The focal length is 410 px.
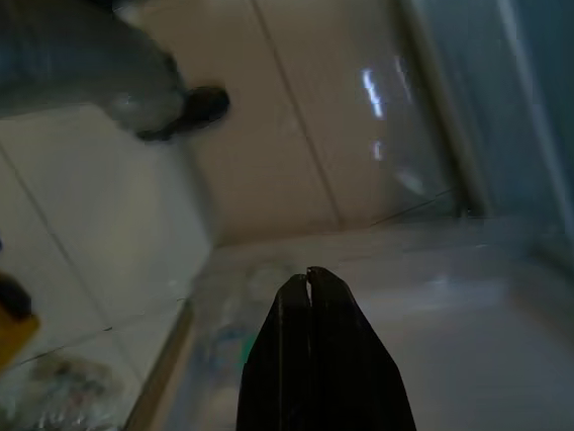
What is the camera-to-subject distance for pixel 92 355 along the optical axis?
0.83 metres

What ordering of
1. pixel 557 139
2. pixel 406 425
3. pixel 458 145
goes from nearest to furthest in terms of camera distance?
pixel 406 425, pixel 557 139, pixel 458 145

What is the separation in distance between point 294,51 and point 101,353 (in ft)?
2.29

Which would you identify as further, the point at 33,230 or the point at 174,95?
the point at 33,230

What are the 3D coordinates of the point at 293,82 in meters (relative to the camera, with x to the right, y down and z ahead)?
(0.011, -0.220, 0.675)

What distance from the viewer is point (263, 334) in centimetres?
7.9

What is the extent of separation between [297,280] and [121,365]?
86.9 cm

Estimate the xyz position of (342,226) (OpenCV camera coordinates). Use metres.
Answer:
(0.099, 0.019, 0.747)

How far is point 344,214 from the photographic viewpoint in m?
0.74

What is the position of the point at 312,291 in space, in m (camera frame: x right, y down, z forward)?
(0.006, 0.016, 0.089)

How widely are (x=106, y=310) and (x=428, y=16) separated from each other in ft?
2.53

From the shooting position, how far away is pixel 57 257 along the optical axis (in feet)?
2.58

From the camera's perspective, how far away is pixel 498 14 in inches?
18.08

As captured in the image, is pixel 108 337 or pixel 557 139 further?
pixel 108 337

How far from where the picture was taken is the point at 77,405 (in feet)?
2.82

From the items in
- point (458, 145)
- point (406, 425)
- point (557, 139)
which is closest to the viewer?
point (406, 425)

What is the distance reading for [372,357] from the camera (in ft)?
0.24

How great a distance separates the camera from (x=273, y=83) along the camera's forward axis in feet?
2.21

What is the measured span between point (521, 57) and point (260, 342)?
1.615 feet

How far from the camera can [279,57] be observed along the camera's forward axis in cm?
66.4

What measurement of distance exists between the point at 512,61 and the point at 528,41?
0.03 meters

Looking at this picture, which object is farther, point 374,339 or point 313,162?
point 313,162

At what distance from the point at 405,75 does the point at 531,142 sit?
257 millimetres
